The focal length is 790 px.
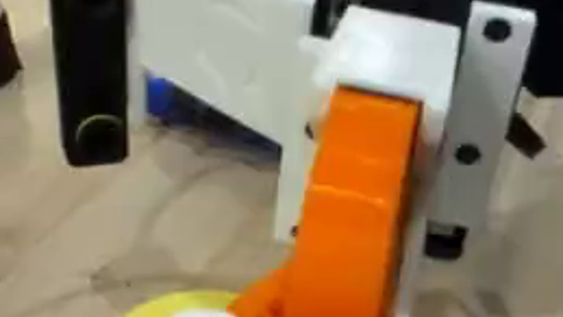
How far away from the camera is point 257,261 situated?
17.40 inches

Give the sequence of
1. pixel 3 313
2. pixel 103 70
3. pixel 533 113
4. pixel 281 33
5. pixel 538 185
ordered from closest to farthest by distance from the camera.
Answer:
pixel 281 33 < pixel 103 70 < pixel 3 313 < pixel 538 185 < pixel 533 113

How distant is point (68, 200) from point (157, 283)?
9.9 centimetres

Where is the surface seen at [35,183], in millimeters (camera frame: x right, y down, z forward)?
(-150, 16, 511)

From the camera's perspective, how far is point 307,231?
159mm

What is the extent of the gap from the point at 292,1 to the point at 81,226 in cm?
25.9

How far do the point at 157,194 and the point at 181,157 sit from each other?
0.045m

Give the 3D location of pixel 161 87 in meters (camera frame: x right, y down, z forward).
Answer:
(-0.079, -0.047, 0.552)

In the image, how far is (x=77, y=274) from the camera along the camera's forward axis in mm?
435

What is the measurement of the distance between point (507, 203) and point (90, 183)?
0.262 metres

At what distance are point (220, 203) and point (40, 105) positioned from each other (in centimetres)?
18.2

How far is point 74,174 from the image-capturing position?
0.518 meters

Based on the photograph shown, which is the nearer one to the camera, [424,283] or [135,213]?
[424,283]

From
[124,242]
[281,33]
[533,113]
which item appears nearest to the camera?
[281,33]

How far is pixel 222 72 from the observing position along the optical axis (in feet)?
0.953

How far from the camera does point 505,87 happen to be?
22.6cm

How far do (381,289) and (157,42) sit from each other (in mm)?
182

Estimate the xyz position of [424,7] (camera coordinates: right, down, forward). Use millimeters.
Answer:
(41, -43, 225)

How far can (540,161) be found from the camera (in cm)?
52.9

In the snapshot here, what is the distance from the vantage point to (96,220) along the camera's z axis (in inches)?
18.78

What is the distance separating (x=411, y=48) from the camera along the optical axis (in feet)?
0.658

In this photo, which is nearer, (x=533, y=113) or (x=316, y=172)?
(x=316, y=172)

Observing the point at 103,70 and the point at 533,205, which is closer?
the point at 103,70
